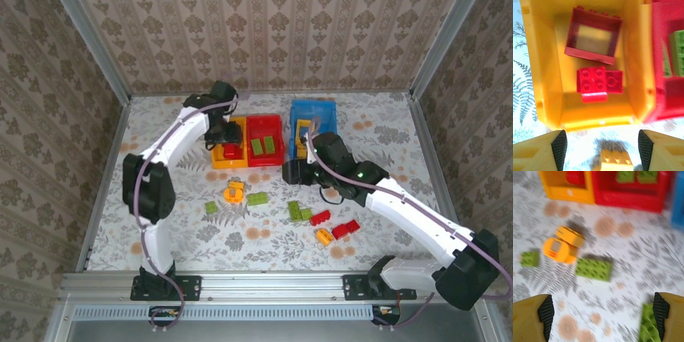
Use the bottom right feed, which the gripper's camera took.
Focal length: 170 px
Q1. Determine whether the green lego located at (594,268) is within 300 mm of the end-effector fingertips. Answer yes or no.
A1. yes

